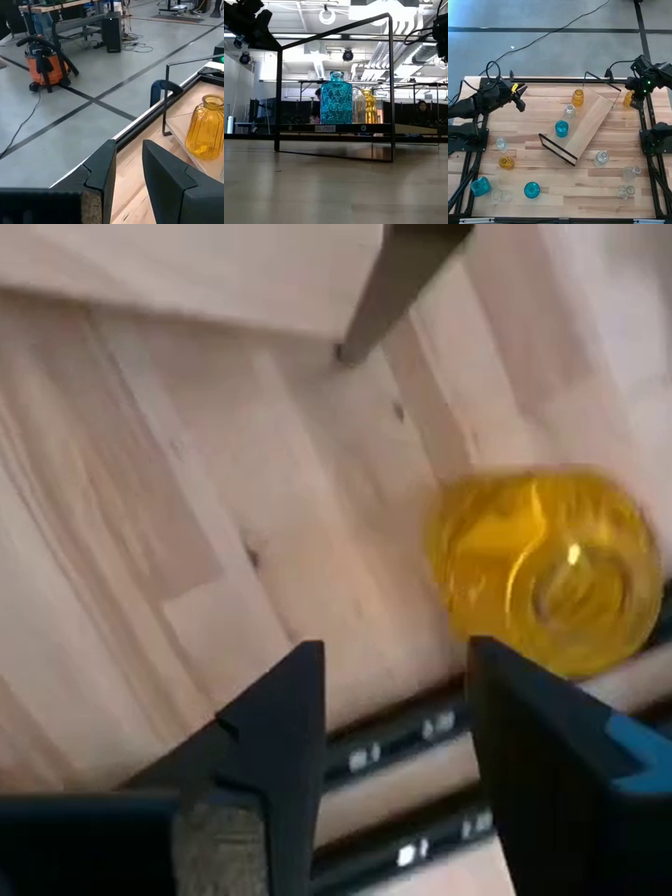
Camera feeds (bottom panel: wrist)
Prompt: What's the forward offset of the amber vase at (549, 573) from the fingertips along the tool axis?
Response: 7.2 centimetres

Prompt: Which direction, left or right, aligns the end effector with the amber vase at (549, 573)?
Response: right

